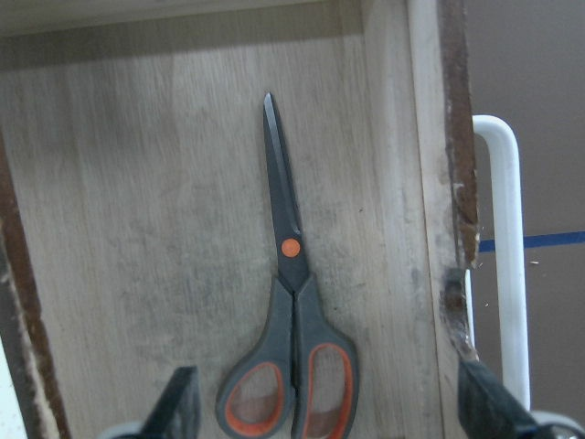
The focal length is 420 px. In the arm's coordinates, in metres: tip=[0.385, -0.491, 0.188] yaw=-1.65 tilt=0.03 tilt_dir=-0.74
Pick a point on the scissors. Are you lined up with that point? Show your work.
Scissors: at (290, 303)
Where the gripper would land: (315, 317)
Error right in the picture ≈ -0.014 m
Error up in the picture ≈ 0.008 m
Picture right, in the arm's axes = (cos(yaw), sin(yaw)) = (cos(-1.65), sin(-1.65)) = (-0.079, -0.997)
Picture up, in the arm's axes = (-sin(yaw), cos(yaw)) = (0.997, -0.079)
Move = error right · picture right + error up · picture up = -0.014 · (-0.079, -0.997) + 0.008 · (0.997, -0.079) = (0.009, 0.013) m
Goal = tip + move = (0.385, -0.491) + (0.009, 0.013) = (0.394, -0.478) m
Length of the move = √(0.009² + 0.013²) = 0.016 m
Lined up (within 0.02 m)? 0.016 < 0.02, so yes
